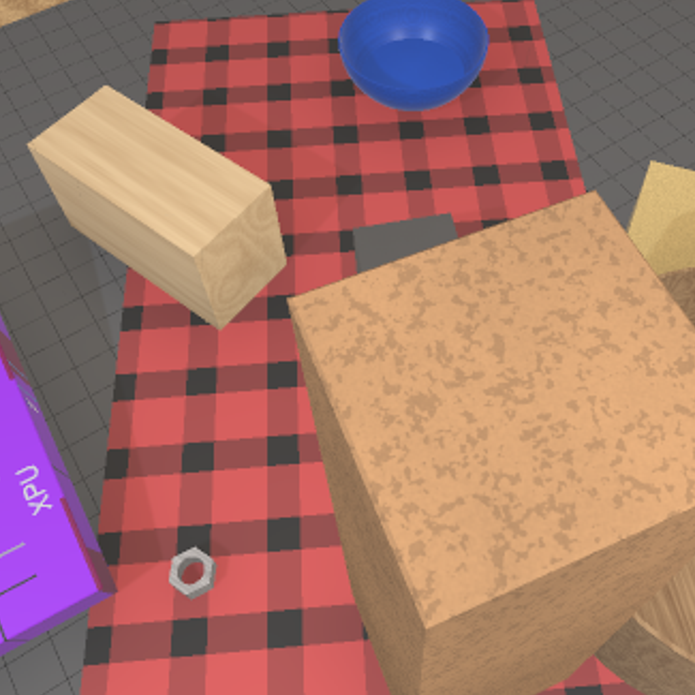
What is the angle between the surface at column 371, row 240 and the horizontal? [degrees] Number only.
0
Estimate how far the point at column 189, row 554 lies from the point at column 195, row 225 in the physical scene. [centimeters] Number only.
13.5
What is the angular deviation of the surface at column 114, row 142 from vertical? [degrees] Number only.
90
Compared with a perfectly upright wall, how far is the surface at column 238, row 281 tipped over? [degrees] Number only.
0
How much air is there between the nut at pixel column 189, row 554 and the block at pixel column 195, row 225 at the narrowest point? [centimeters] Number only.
10.5
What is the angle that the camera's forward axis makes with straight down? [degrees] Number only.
29
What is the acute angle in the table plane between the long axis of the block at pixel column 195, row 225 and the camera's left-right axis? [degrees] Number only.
39
